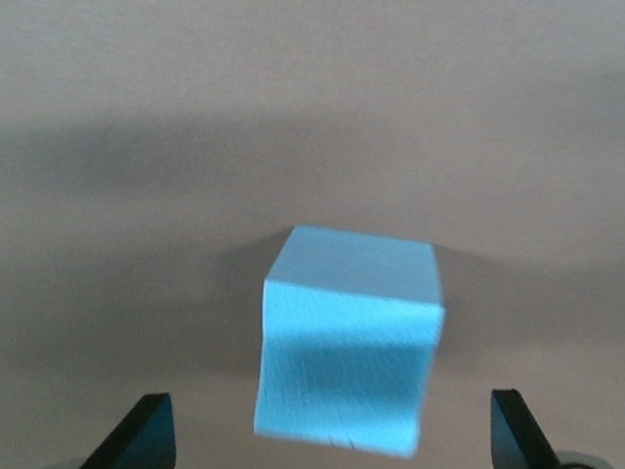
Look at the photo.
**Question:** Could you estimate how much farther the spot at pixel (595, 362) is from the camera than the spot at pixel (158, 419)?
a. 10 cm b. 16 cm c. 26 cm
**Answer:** a

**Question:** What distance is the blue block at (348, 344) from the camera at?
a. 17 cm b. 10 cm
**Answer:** a

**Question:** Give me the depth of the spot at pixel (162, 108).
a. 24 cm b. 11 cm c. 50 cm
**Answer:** a

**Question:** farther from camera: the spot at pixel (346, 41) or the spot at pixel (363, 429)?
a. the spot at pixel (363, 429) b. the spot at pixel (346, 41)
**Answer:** b

